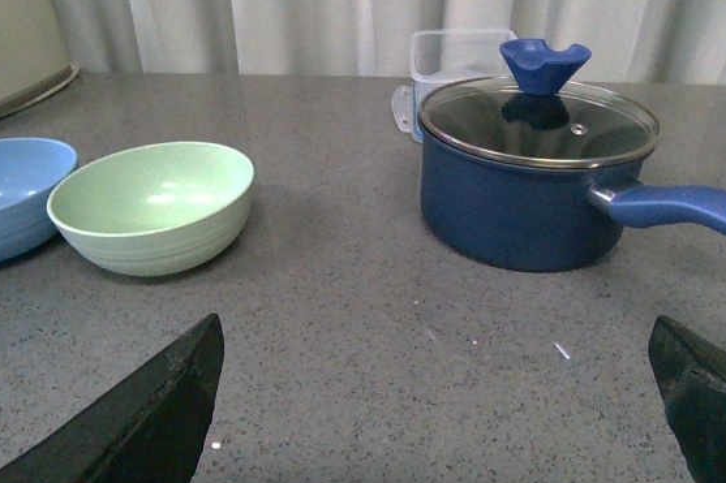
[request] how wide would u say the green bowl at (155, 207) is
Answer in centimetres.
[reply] I'd put it at 11.8 cm.
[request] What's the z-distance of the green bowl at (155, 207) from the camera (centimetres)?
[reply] 41.9 cm, roughly.
